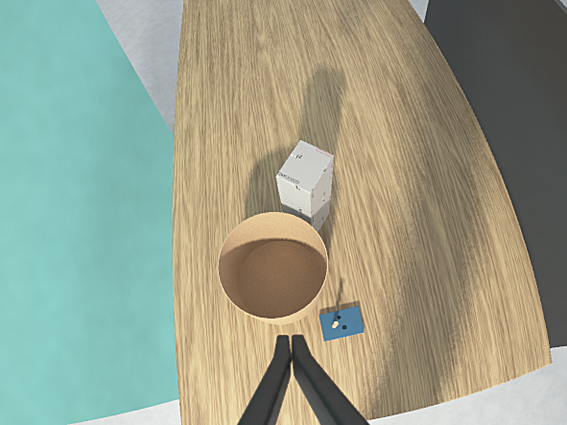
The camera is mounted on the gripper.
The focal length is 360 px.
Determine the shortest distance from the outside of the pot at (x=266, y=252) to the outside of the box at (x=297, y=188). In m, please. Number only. 0.01
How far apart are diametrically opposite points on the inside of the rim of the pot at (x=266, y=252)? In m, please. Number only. 0.14
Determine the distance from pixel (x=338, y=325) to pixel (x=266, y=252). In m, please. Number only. 0.16
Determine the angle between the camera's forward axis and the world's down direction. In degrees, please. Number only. 23
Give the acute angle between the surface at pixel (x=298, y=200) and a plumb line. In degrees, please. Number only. 0
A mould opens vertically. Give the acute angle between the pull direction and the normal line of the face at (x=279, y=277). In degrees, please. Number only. 0
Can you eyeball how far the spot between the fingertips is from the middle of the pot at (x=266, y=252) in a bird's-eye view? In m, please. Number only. 0.11
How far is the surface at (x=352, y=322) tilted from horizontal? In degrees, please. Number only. 1
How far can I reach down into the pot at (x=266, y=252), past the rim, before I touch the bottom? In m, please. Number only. 0.11
